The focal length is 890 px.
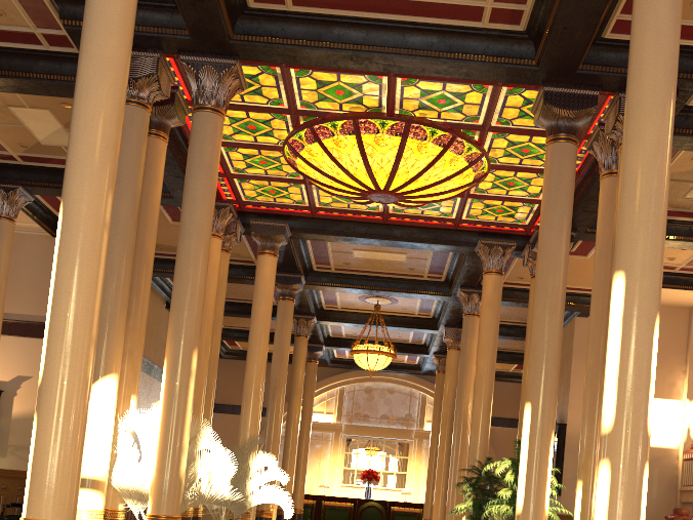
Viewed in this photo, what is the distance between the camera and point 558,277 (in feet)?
32.0

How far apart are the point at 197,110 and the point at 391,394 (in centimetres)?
2201

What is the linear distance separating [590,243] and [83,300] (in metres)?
11.7

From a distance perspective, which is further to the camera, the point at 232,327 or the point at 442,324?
the point at 232,327

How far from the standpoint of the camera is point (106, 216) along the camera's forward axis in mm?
6559

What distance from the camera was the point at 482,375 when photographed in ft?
49.5

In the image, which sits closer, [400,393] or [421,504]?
[421,504]

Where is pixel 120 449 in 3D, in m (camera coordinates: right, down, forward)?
(-2.52, 2.11, 9.93)

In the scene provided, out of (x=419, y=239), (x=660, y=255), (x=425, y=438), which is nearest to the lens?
(x=660, y=255)

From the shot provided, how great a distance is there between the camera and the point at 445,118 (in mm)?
11948

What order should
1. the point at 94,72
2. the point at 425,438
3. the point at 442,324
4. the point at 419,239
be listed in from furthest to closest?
the point at 425,438 > the point at 442,324 > the point at 419,239 > the point at 94,72

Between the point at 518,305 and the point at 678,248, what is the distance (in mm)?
5278

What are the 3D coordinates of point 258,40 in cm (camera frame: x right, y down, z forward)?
(-94, -223, 1005)

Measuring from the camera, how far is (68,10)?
10151mm

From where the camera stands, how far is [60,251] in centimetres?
641

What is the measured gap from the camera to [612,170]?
430 inches

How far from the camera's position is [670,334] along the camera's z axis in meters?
20.3

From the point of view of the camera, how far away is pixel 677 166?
12682 millimetres

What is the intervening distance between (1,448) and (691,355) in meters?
15.0

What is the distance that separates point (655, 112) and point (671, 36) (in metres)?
0.58

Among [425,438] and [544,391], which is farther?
[425,438]

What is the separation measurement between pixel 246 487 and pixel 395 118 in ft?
20.9

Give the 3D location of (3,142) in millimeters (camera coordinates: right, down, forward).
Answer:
(-5197, -1704, 14370)
